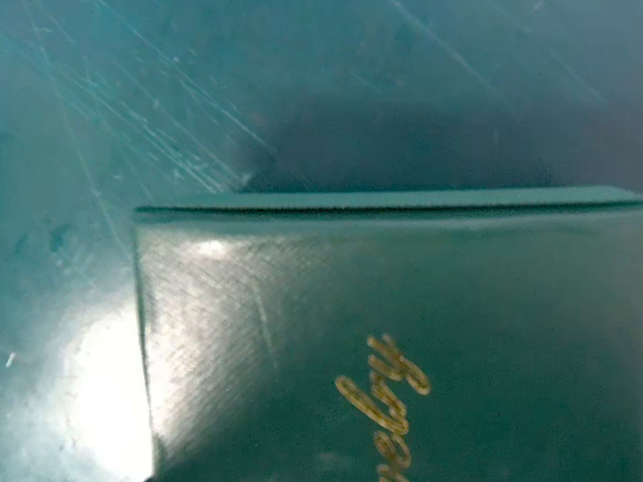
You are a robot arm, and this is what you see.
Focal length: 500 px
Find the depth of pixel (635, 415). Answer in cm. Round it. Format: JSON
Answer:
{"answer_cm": 7}
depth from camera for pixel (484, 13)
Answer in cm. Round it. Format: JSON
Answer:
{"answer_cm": 10}
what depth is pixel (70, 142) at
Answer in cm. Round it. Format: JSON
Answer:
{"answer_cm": 12}
